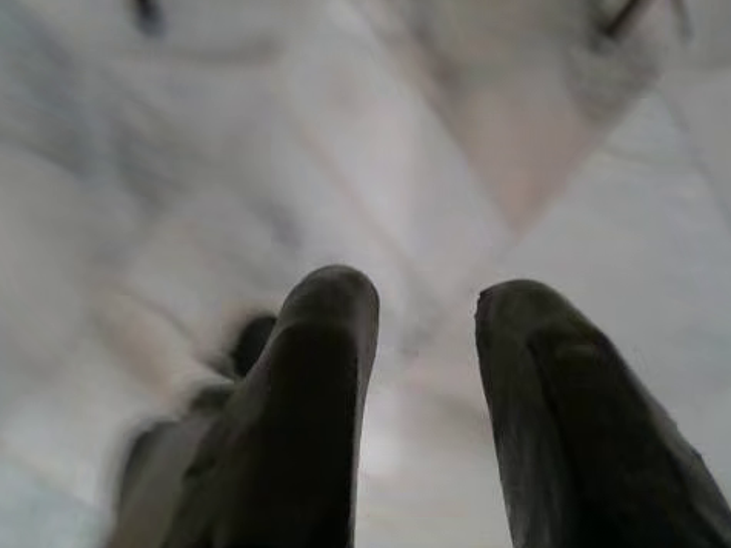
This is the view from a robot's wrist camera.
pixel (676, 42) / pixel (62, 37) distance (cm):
65
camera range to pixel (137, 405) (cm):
63
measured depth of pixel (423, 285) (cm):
67
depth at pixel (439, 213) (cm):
65
